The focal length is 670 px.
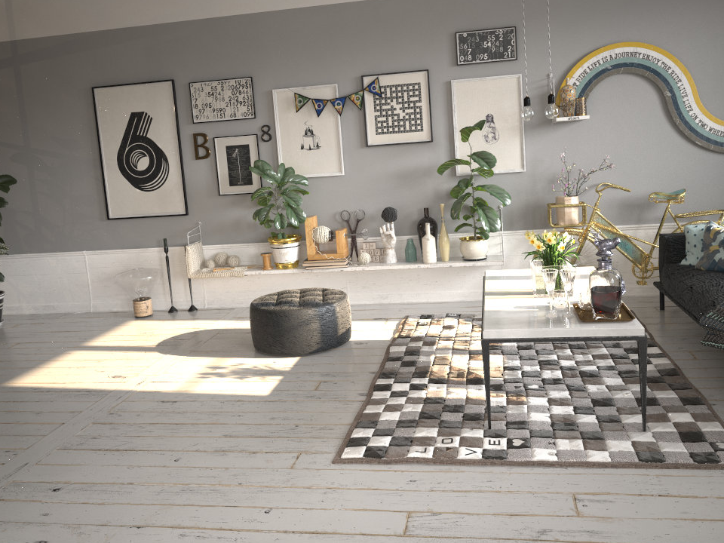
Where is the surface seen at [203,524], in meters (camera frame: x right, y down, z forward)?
(-0.61, 0.97, 2.64)

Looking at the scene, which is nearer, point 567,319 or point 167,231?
point 567,319

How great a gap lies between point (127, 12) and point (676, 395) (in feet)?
17.6

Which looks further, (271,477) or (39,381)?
(39,381)

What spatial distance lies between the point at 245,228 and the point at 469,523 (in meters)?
4.11

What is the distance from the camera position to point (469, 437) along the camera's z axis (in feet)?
10.3

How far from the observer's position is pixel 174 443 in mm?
3390

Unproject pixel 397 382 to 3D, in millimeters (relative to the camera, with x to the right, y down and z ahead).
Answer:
(208, 641, 3909)

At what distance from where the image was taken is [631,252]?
533 centimetres

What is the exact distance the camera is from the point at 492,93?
5454 millimetres

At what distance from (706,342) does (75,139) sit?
18.1ft

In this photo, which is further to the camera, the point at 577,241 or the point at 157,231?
the point at 157,231

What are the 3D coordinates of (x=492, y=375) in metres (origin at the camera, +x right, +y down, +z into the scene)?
(0.76, 0.60, 3.92)

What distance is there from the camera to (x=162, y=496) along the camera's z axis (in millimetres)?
2877

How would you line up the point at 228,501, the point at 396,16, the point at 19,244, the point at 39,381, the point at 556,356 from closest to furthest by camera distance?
the point at 228,501 < the point at 556,356 < the point at 39,381 < the point at 396,16 < the point at 19,244

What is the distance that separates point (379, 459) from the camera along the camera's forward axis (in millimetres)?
3006

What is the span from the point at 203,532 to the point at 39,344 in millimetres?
3549

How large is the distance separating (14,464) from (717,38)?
553cm

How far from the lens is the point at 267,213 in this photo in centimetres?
557

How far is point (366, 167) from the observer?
5.80 m

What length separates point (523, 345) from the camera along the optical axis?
4453 mm

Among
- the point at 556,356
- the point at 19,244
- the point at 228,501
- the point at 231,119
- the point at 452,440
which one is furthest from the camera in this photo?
the point at 19,244

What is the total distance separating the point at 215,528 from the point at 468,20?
172 inches
